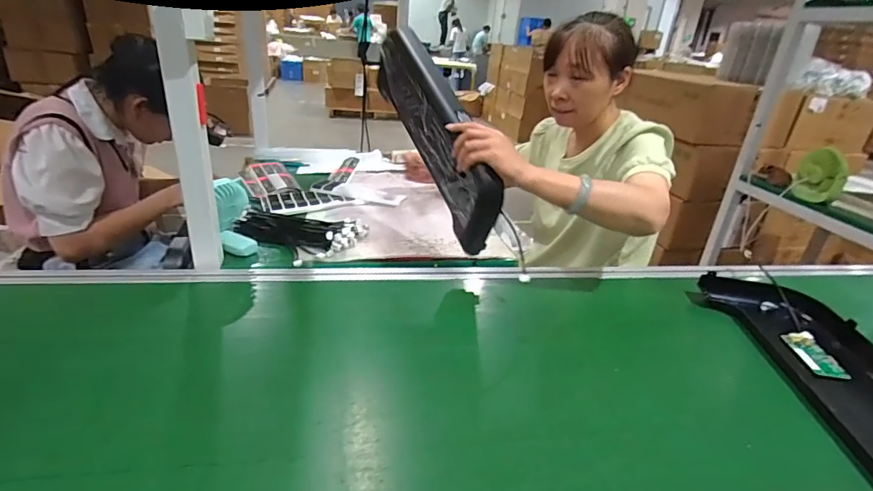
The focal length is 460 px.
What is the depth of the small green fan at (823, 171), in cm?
152.0
